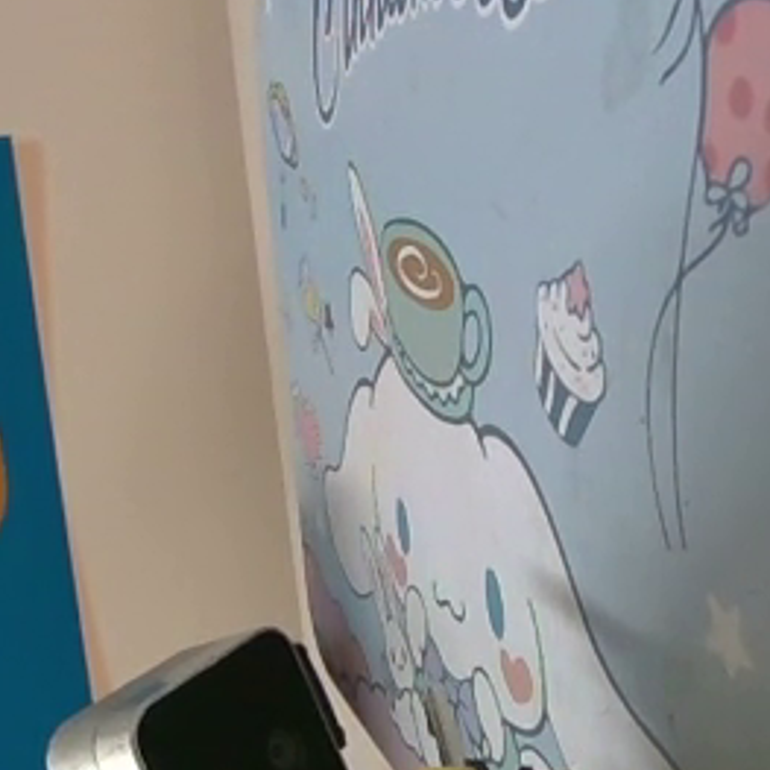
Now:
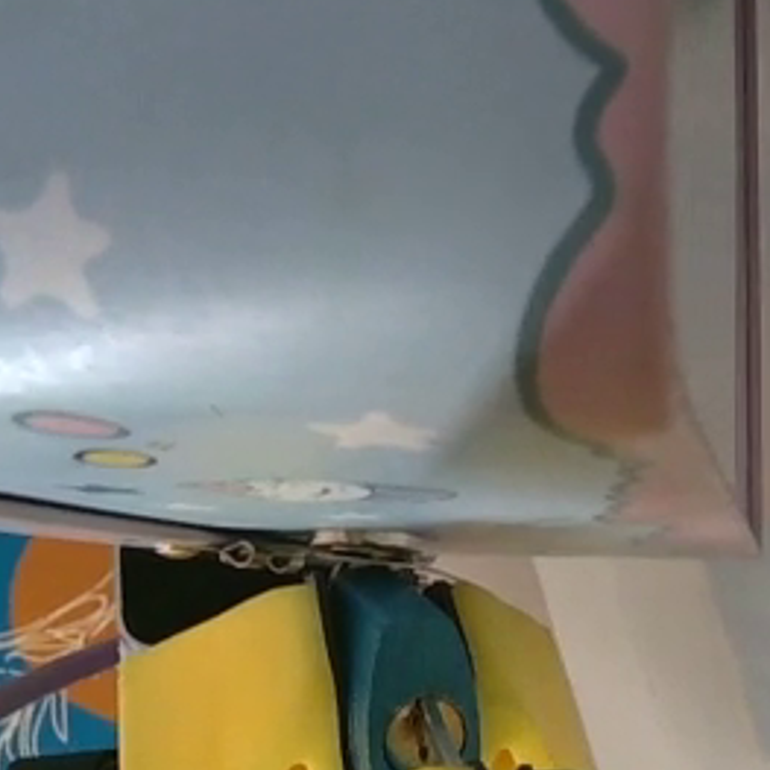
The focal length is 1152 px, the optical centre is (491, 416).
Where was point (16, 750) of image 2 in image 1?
out of view
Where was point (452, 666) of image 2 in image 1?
moved
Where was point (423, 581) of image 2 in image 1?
on the gripper
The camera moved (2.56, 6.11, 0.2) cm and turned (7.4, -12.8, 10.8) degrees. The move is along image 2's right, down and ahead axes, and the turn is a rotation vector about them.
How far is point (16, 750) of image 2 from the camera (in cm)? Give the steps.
Match in image 1: out of view, so can't triangulate
Depth ≈ 71.0 cm
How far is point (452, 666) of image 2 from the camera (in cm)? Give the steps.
Match in image 1: it moved, so can't triangulate
Depth ≈ 11.9 cm
